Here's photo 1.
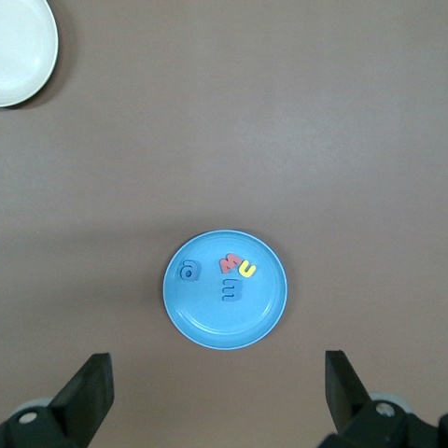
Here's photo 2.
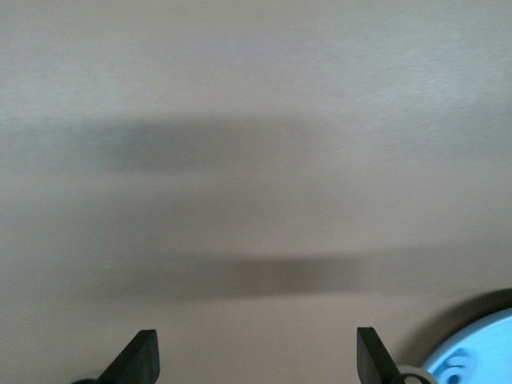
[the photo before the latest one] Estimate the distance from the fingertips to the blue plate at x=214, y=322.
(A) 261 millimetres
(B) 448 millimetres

(B) 448 millimetres

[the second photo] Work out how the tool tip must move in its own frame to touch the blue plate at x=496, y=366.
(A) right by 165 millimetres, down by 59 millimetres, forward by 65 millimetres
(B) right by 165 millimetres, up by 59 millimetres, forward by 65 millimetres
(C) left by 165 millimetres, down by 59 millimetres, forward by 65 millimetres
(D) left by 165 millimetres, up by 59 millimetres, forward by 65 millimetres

(A) right by 165 millimetres, down by 59 millimetres, forward by 65 millimetres

